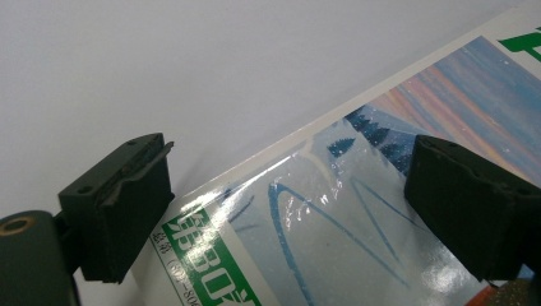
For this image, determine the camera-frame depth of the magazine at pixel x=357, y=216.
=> 10.6 centimetres, roughly.
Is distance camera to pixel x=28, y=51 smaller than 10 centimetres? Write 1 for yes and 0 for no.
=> 0
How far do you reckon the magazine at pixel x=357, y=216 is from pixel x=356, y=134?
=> About 3.5 centimetres apart.
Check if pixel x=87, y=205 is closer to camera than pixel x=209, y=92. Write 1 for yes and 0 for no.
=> 1
